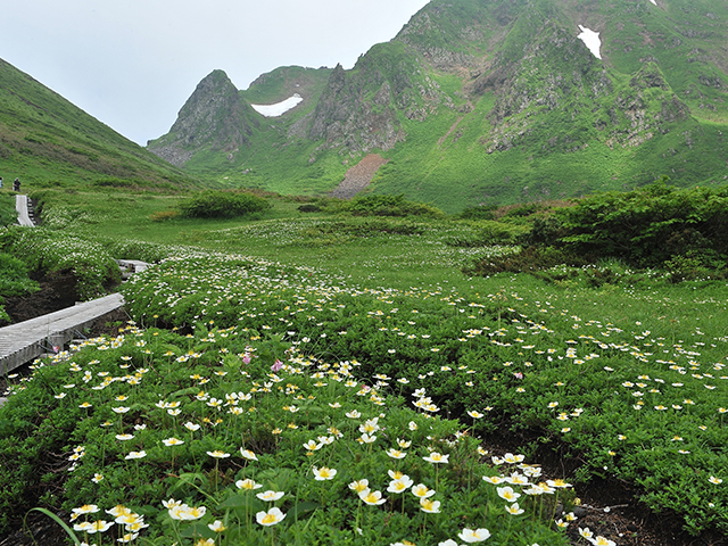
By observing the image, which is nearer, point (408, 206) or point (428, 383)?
point (428, 383)

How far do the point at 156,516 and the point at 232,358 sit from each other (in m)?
1.90

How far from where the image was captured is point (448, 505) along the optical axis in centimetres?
218

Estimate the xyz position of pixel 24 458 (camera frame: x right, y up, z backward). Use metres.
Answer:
(-2.93, -1.60, -2.97)

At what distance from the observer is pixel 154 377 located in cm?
384

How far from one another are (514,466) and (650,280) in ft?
36.7

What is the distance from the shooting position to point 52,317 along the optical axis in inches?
277

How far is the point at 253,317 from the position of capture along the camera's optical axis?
6.63 meters

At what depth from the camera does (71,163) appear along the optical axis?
2778 inches

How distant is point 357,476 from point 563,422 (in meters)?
2.78

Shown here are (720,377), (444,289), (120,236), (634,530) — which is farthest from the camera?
(120,236)

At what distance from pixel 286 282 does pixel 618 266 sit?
1197 cm

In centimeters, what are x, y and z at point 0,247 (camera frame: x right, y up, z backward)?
(-1254, 88, -1190)

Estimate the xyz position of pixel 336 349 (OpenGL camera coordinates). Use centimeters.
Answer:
(-47, -130, -583)

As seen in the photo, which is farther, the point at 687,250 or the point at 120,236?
the point at 120,236

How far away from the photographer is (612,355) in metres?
5.26

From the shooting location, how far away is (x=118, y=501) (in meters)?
2.37

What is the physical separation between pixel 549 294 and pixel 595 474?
301 inches

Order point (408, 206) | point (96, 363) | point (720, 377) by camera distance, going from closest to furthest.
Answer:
point (96, 363), point (720, 377), point (408, 206)

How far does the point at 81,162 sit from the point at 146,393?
93.0 m

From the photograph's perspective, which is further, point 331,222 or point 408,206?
point 408,206

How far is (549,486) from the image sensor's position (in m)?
2.19

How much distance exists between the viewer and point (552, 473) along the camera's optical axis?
3.64 meters
